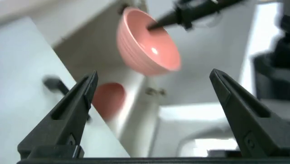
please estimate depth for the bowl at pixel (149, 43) roughly 0.387 meters
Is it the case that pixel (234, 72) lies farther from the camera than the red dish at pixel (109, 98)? yes
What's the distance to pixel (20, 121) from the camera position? roughly 0.168 meters
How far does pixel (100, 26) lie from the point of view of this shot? roughly 0.593 meters
